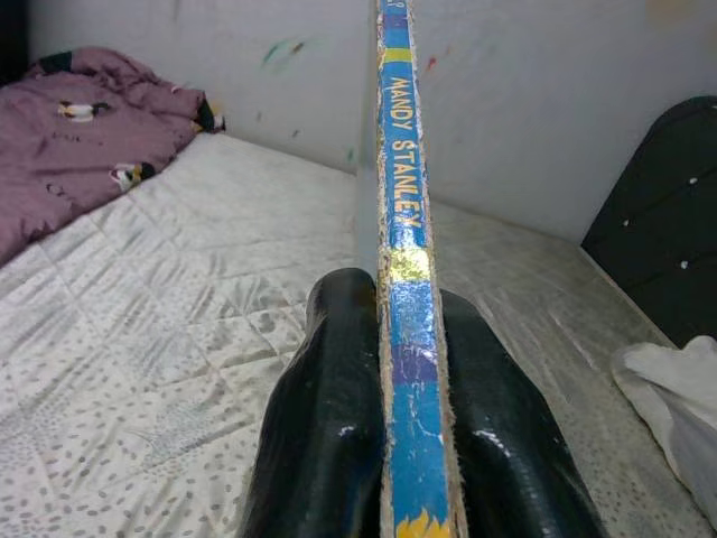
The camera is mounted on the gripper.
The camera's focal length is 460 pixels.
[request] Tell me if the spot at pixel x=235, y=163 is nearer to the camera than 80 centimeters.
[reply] no
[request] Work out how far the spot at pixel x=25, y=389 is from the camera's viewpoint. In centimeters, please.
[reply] about 48.6 centimeters
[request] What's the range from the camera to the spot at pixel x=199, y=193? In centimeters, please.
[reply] about 100.9 centimeters
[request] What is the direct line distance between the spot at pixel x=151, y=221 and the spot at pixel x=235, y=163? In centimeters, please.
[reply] about 43.4 centimeters
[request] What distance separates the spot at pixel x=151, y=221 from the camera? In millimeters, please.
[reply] about 853 millimeters
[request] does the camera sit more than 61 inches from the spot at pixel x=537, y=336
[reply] no
